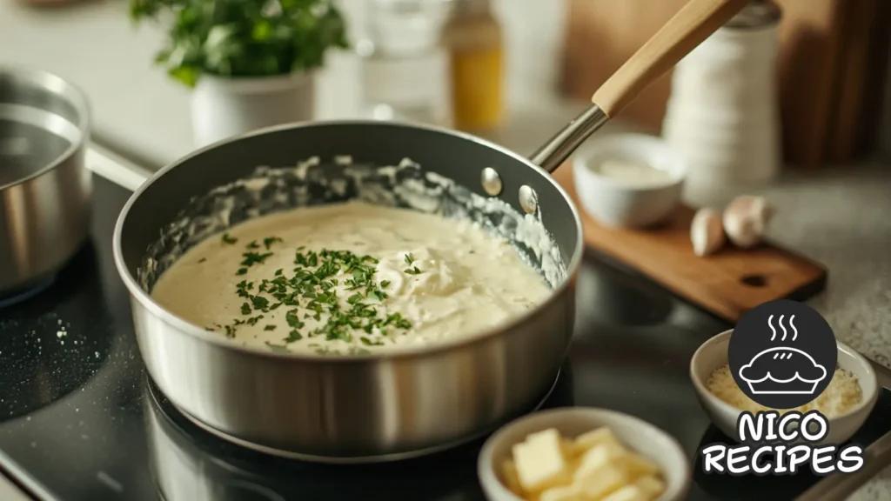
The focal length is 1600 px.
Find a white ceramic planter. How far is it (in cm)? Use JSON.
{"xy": [249, 104], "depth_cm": 117.3}
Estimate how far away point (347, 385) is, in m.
0.806
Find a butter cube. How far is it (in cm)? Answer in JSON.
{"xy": [541, 461], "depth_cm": 79.9}
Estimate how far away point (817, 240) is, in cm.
113.1
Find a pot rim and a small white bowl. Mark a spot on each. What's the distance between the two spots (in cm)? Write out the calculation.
Pot rim: pixel (344, 358), depth ≈ 79.5 cm
Small white bowl: pixel (731, 414), depth ≈ 85.9 cm
Offset in the image plane ≈ 20.6 cm
Depth offset = 85.9 − 79.5 = 6.4 cm
Distance = √(offset in the image plane² + depth offset²) = √(20.6² + 6.4²) = 21.6 cm
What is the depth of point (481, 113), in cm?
129.4
